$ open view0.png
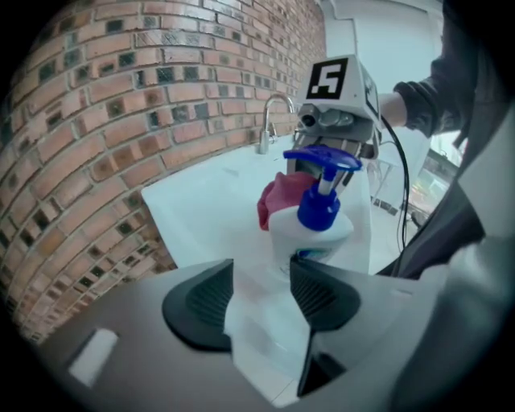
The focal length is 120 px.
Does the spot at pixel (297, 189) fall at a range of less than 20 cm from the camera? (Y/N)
Y

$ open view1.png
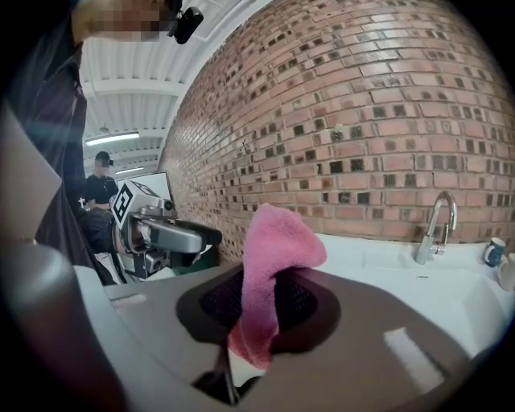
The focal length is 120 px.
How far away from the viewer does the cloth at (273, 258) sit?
Approx. 6.2 cm

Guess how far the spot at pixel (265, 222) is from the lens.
Approx. 8.0 cm

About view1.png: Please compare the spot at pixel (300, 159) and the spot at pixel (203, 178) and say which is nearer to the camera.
The spot at pixel (300, 159)

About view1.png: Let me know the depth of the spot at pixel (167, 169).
Approx. 268.3 cm

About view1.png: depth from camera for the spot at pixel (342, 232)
Approx. 45.3 cm

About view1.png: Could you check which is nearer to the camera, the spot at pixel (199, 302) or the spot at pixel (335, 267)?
The spot at pixel (199, 302)

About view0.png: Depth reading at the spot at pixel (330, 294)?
Approx. 3.7 cm

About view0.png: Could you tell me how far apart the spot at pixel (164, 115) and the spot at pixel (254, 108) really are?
Approx. 38.6 cm

